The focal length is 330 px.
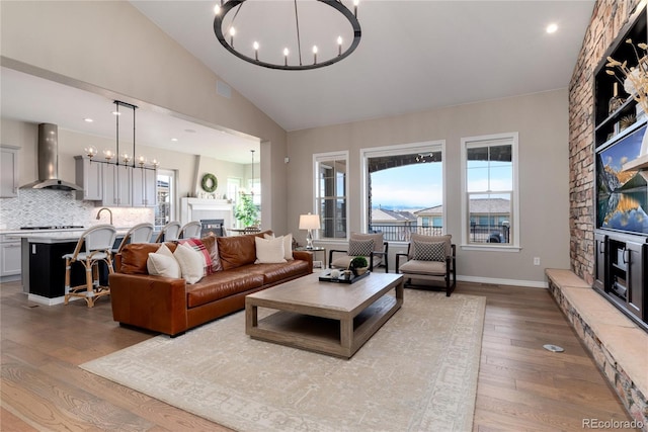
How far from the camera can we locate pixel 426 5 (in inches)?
151

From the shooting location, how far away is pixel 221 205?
1037 cm

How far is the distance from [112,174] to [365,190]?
222 inches

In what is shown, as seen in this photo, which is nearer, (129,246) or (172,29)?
(129,246)

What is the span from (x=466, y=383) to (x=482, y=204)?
397 centimetres

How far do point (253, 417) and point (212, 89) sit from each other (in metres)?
4.97

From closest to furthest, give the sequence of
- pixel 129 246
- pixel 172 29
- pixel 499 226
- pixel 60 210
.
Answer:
pixel 129 246, pixel 172 29, pixel 499 226, pixel 60 210

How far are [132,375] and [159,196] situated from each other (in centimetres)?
746

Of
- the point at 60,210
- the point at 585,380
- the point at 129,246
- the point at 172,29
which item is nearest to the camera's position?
the point at 585,380

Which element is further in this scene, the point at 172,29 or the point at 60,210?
the point at 60,210

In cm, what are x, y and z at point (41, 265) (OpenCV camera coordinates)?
(-391, 69, 455)

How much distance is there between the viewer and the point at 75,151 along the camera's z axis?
7.08 meters

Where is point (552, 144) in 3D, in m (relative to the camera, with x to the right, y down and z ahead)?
(3.47, -1.09, 5.01)

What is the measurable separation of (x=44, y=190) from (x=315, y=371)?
285 inches

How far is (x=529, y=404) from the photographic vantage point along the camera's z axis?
204cm

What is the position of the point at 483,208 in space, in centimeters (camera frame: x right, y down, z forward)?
(270, -12, 558)

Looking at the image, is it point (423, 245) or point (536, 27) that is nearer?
point (536, 27)

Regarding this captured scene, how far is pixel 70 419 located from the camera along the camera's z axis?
1.93 metres

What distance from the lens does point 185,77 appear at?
495 centimetres

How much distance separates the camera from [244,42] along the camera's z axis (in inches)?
188

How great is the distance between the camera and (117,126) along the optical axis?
22.2ft

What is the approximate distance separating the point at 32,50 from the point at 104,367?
3171mm

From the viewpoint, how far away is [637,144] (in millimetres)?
2609
